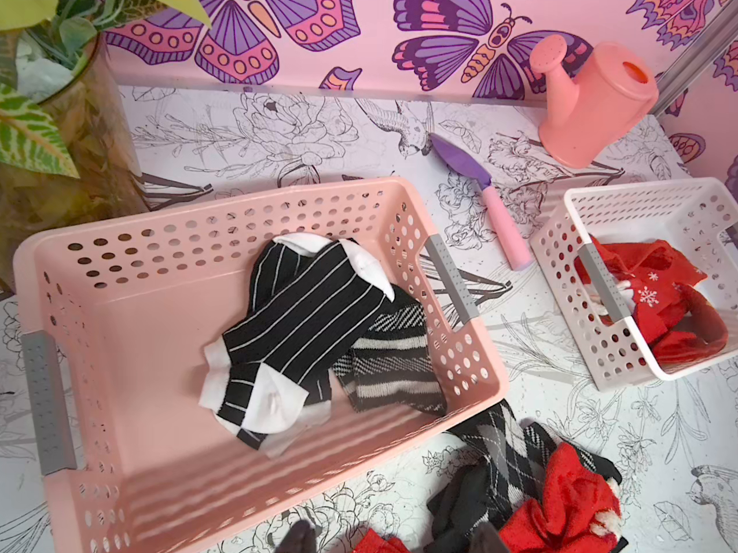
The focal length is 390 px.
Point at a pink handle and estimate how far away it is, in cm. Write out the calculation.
Position in the image: (512, 241)
Edge pixels: (485, 188), (524, 267)
Size in the image = √((524 − 485)² + (267 − 188)²) = 88 px
True size ≈ 10.3 cm
Distance from the camera = focal length × true size / size in the image = 390 × 10.3 / 88 = 45.6 cm
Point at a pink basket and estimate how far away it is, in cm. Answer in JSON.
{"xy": [133, 287], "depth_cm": 32.6}
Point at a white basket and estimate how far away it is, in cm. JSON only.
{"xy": [686, 212], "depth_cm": 56.7}
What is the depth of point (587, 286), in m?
0.420
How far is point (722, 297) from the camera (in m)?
0.546
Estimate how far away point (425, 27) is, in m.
0.495
